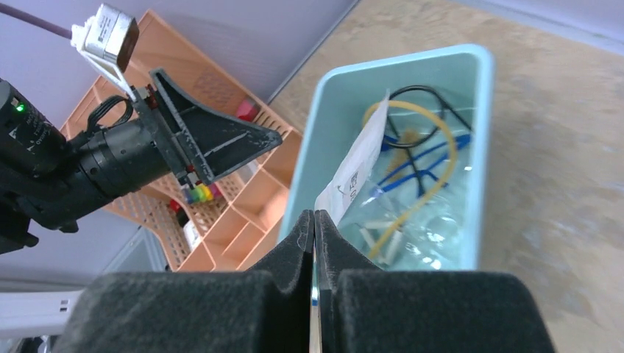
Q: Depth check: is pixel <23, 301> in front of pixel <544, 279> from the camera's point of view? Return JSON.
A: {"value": false}
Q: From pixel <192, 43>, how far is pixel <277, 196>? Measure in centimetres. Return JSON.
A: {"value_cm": 34.0}
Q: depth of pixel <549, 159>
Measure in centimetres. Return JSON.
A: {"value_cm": 38.9}
